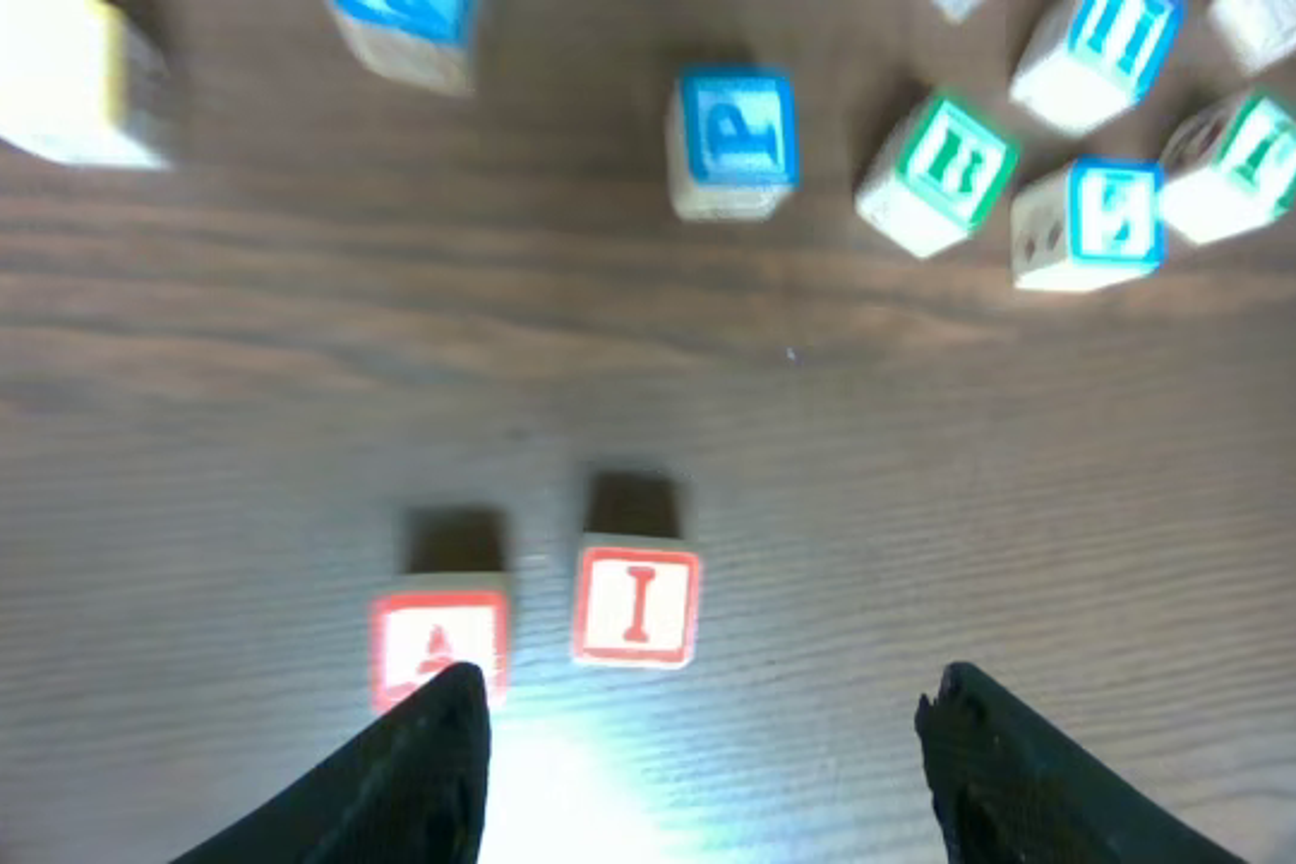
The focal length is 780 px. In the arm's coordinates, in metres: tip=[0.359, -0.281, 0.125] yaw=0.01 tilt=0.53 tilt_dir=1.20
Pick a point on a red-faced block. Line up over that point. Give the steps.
Red-faced block: pixel (642, 574)
Spot straight below the gripper: (610, 577)
Error right in the picture ≈ 0.009 m
Error up in the picture ≈ 0.000 m
Picture right, in the arm's axes = (cos(yaw), sin(yaw)) = (cos(0.01), sin(0.01)) = (1.000, 0.010)
Picture up, in the arm's axes = (-sin(yaw), cos(yaw)) = (-0.010, 1.000)
Move = error right × picture right + error up × picture up = 0.009 × (1.000, 0.010) + 0.000 × (-0.010, 1.000) = (0.009, 0.000) m
New position = tip + move = (0.359, -0.281) + (0.009, 0.000) = (0.368, -0.281) m
Distance to move = √(0.009² + 0.000²) = 0.009 m
Lined up before moving (within 0.02 m)? 0.009 < 0.02, so yes
